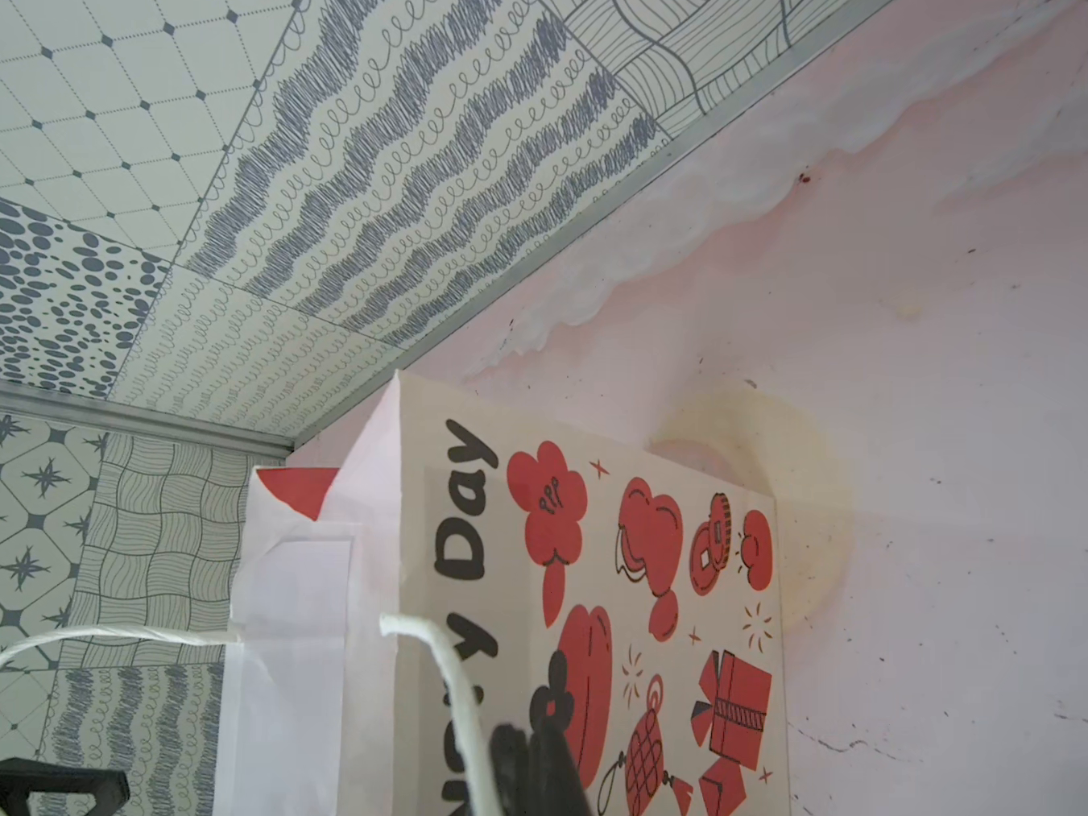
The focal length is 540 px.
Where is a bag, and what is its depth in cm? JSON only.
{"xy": [589, 564], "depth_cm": 18.6}
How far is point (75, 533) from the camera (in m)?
0.755
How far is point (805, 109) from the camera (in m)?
0.359
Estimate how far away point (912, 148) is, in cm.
30.7
